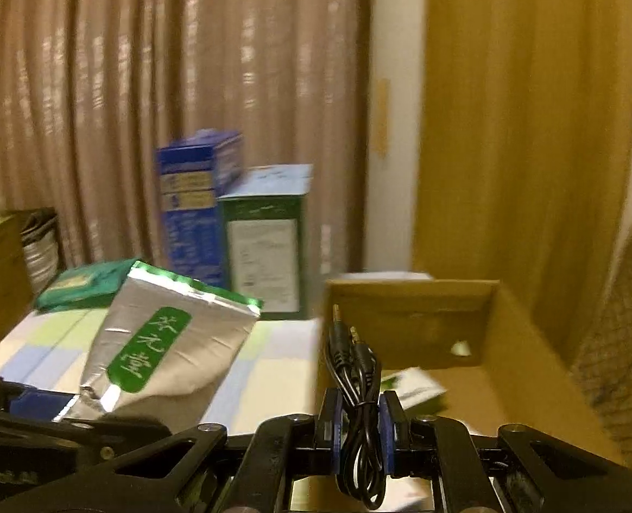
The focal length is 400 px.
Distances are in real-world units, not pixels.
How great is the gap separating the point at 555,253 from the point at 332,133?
0.937 metres

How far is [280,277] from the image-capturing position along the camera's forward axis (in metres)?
0.616

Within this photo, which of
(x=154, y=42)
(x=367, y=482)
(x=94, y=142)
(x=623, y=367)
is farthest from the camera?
(x=94, y=142)

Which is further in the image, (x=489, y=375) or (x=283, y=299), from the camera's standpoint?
(x=283, y=299)

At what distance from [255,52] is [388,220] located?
0.880 m

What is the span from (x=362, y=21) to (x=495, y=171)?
967 millimetres

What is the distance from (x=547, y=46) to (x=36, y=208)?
81.04 inches

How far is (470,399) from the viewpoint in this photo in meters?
0.448

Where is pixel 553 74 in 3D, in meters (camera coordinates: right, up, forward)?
(0.449, 0.376, 0.645)

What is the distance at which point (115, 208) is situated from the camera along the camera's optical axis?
162.3 centimetres

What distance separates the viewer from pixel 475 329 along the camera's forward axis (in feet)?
1.575

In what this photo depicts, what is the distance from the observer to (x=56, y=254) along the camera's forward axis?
1.514 m

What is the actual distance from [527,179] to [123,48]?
5.004ft

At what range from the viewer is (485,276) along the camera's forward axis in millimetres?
801

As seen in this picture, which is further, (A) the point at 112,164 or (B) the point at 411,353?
(A) the point at 112,164

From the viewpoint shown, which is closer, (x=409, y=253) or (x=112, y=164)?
(x=409, y=253)

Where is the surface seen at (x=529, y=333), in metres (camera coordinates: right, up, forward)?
(0.211, -0.074, 0.360)

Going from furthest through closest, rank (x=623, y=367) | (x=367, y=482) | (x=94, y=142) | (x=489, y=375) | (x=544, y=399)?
1. (x=94, y=142)
2. (x=623, y=367)
3. (x=489, y=375)
4. (x=544, y=399)
5. (x=367, y=482)

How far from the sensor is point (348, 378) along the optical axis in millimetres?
131

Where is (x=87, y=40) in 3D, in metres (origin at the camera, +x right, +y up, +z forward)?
(-0.979, 0.929, 1.344)

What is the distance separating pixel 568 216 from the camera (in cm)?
75.3

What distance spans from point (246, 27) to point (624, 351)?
62.23 inches

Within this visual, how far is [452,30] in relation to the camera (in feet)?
2.070
